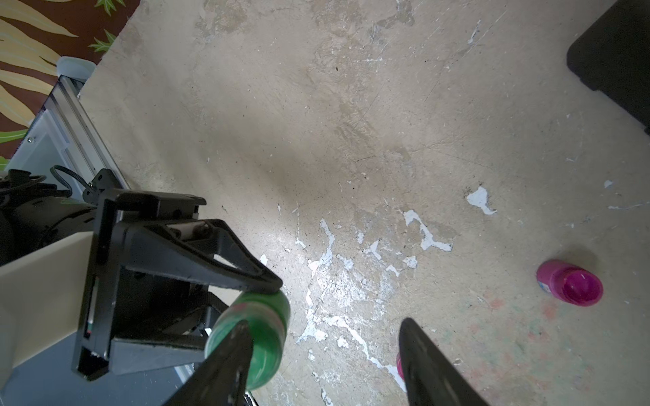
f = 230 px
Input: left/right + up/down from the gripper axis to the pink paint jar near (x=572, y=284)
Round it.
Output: 0.23 metres to the right, then 0.07 metres down.
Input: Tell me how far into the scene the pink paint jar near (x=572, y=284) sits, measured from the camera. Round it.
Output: 0.21 metres.
